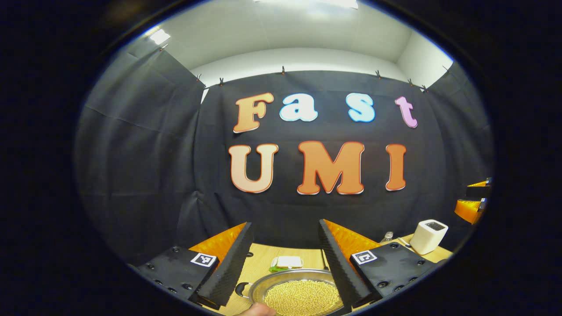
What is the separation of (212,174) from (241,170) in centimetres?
26.4

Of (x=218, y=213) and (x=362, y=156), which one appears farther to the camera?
(x=218, y=213)

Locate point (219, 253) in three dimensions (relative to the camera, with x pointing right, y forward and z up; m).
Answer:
(-0.043, 0.069, -0.075)

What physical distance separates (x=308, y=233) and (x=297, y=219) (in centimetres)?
12.8

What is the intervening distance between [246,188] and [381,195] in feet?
2.523

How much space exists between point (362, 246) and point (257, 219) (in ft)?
2.613

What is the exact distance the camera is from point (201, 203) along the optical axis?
2.854 ft

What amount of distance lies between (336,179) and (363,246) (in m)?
0.619

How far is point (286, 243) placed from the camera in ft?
2.350

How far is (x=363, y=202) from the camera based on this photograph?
0.598 m

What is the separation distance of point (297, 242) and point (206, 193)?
0.722 m

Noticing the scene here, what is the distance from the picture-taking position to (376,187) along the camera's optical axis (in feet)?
1.919

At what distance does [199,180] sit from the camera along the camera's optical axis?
34.22 inches

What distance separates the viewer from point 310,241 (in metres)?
0.684

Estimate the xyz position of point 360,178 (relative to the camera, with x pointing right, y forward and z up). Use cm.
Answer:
(40.0, 61.0, -11.0)

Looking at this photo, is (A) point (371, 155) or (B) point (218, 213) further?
(B) point (218, 213)

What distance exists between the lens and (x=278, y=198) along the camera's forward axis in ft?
2.380

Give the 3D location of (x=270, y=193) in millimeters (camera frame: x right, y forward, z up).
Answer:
(-55, 734, -214)

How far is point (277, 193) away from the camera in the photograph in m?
0.727

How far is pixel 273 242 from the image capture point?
73.6 centimetres
